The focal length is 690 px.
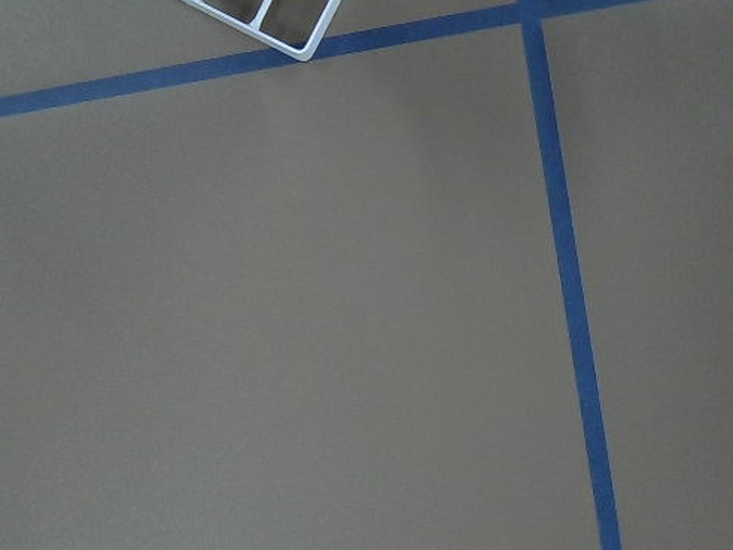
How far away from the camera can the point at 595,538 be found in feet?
1.132

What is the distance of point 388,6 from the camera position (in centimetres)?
34.1

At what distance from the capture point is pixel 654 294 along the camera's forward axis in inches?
13.35

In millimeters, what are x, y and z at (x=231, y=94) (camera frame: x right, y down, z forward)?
(-68, -90, 347)

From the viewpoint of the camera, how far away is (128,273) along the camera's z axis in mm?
354

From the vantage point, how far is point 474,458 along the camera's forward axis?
347 millimetres

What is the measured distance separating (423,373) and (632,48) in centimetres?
18.8

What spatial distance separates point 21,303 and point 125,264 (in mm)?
59

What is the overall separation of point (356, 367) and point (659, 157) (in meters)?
0.180

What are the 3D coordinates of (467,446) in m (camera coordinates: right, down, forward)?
(0.050, 0.086, 0.347)

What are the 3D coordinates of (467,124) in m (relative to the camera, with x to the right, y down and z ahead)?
(0.050, -0.074, 0.341)

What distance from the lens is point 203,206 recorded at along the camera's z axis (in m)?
0.350

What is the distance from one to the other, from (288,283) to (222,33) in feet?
0.424

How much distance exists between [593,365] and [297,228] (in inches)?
6.38

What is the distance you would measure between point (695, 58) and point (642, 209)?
0.250 feet

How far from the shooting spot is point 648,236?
1.110 ft

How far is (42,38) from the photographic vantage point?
0.352 m

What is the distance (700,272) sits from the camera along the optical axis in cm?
33.8
